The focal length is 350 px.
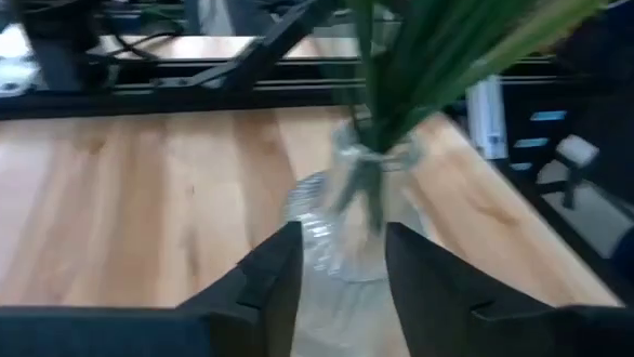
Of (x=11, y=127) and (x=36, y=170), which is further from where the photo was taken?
(x=11, y=127)

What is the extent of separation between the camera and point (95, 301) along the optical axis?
18.9 cm

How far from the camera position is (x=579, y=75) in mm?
445

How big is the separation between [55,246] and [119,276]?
0.159 ft

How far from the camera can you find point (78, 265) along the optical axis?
203mm

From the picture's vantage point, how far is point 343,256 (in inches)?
4.80

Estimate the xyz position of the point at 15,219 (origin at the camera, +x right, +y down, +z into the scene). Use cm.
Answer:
(-19.3, 2.6, 22.2)

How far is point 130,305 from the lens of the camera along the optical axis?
0.19 m

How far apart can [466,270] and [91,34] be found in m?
0.34

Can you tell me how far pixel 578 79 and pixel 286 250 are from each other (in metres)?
0.51

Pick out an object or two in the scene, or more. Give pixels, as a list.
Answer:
- clear glass vase (340, 225)

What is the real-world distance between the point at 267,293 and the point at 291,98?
0.31 metres

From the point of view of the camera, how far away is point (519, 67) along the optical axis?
1.438 feet

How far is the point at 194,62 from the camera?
36.6 centimetres

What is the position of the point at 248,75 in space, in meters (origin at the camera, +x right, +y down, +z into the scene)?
(-0.063, -0.095, 0.323)

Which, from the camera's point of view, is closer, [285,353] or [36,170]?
[285,353]

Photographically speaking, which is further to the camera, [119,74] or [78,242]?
[119,74]

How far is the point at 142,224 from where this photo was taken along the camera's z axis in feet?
0.75
